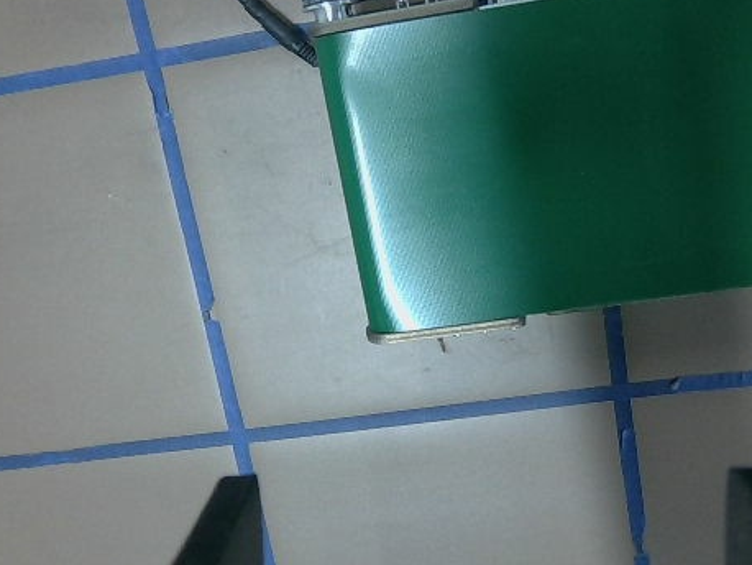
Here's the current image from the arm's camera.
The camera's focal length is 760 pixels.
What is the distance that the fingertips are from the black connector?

12.7 inches

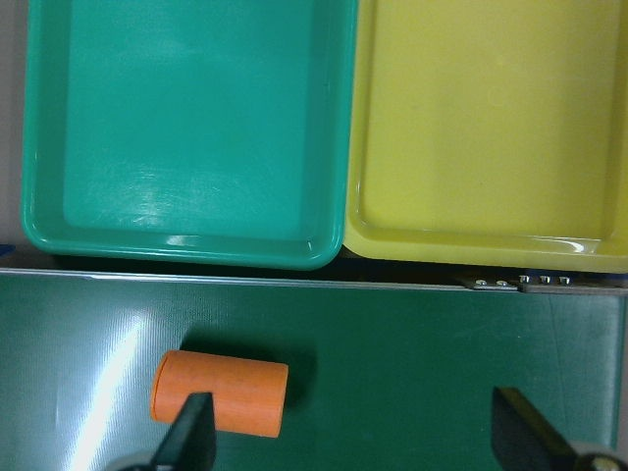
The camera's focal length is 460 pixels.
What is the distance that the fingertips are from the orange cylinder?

5.4 inches

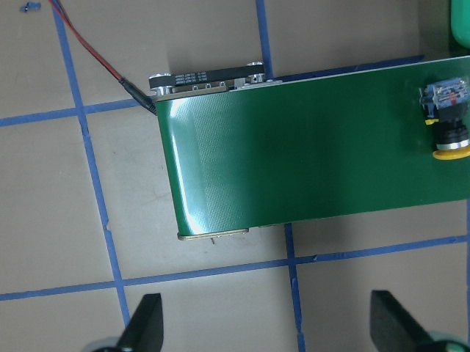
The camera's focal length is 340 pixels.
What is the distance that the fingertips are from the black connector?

12.9 inches

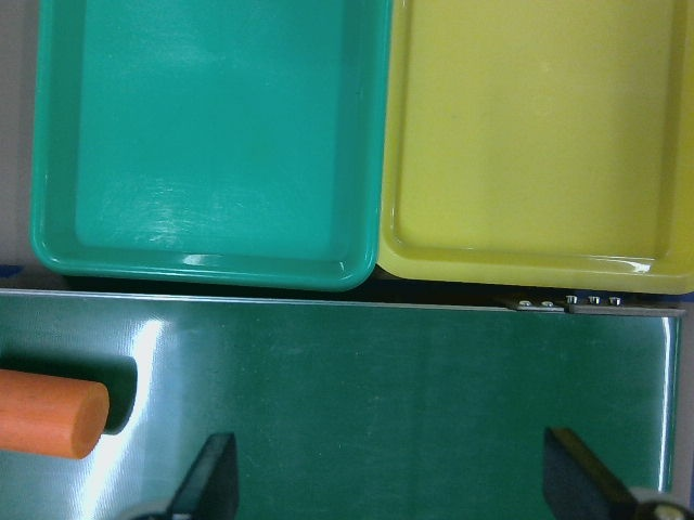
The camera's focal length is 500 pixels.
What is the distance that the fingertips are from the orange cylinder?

9.0 inches

